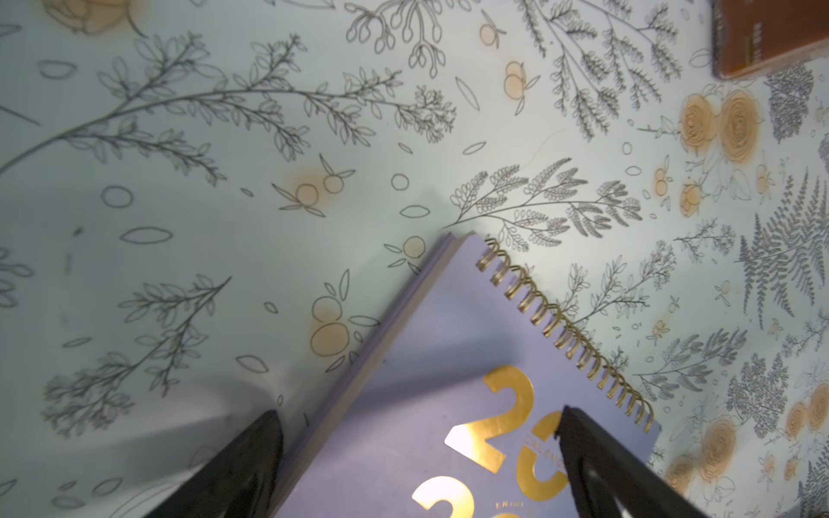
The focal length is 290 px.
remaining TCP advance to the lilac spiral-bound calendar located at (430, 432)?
~1.0 cm
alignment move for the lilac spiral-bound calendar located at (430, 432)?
right: 0.4 cm, down: 2.0 cm
